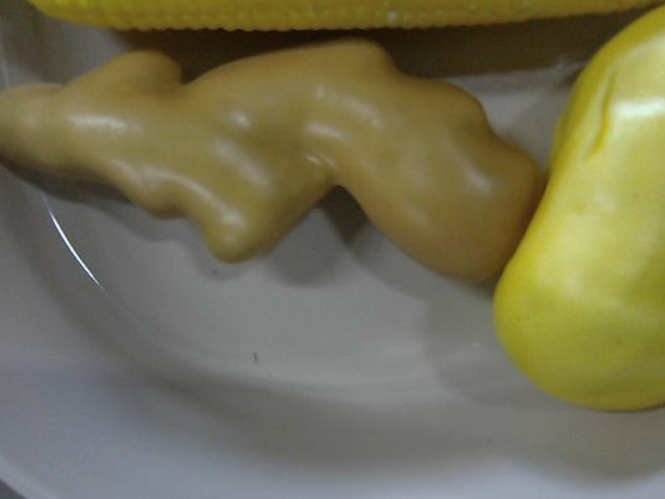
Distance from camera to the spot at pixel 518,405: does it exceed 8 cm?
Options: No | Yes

Yes

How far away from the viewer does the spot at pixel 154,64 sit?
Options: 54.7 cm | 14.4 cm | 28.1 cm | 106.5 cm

14.4 cm

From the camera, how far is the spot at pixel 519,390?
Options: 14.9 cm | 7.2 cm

14.9 cm

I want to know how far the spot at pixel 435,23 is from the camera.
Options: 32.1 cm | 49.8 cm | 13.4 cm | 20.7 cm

13.4 cm

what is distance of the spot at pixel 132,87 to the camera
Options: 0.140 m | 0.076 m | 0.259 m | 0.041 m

0.140 m

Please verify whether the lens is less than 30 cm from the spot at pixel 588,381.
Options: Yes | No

Yes

